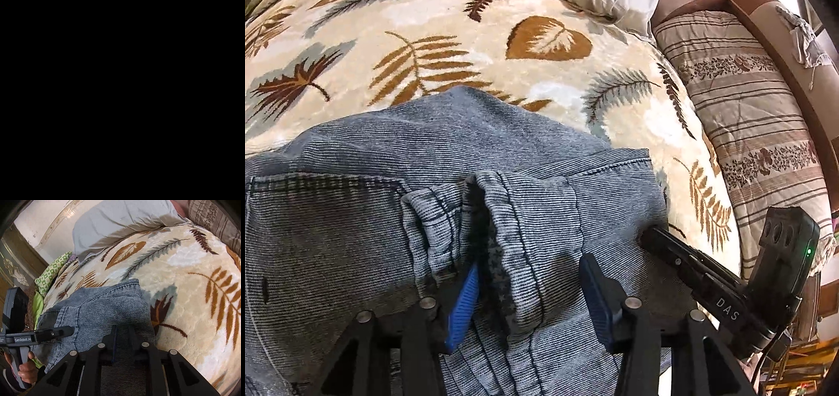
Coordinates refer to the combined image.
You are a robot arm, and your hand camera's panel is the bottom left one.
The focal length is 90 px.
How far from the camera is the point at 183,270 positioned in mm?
134

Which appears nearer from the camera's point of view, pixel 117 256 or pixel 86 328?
pixel 86 328

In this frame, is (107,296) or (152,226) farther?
(152,226)

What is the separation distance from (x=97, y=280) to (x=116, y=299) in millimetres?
163

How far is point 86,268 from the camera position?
0.38 meters

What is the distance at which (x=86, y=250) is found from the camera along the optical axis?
0.40 m

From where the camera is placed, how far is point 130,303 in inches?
4.74

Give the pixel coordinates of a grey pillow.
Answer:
(120,222)

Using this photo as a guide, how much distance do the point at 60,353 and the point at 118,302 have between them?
161 millimetres

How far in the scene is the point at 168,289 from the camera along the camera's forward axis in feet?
0.44

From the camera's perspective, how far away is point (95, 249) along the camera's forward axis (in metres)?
0.41

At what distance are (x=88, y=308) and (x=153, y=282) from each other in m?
0.12

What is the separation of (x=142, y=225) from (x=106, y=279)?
313 millimetres

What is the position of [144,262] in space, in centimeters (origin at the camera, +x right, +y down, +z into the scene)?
(5.4, -9.7, 20.5)

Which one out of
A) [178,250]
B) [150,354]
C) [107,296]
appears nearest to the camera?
[150,354]

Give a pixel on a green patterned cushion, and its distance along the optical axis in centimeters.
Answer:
(51, 275), 55.5 centimeters

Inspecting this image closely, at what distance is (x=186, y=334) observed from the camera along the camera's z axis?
0.279 ft

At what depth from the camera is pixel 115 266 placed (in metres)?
0.26

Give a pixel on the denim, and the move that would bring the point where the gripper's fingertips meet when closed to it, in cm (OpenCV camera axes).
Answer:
(105, 305), offset (-2.5, -3.3, 0.4)

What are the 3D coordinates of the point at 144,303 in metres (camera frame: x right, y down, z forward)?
(0.031, 0.000, 0.122)
